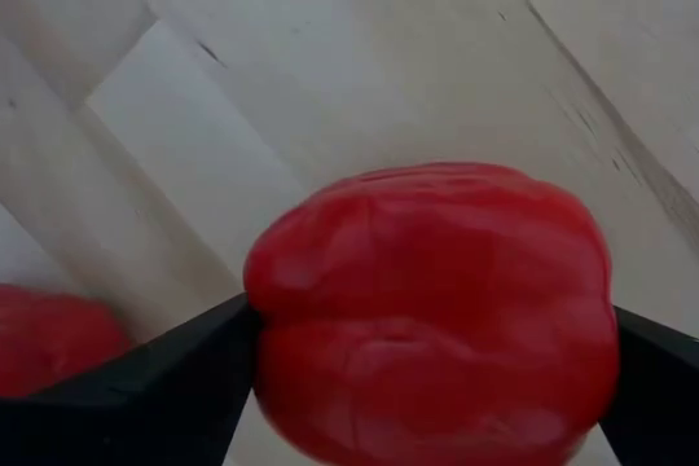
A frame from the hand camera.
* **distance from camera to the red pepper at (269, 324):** 8.8 centimeters
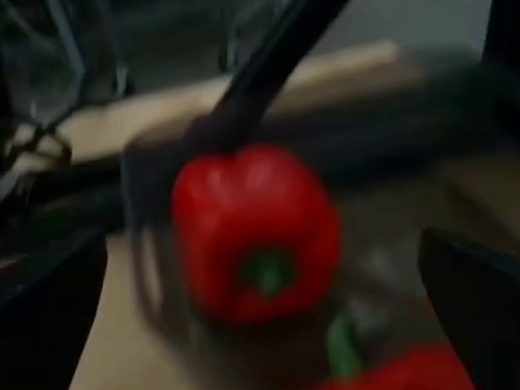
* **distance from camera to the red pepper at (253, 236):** 18.4 centimeters
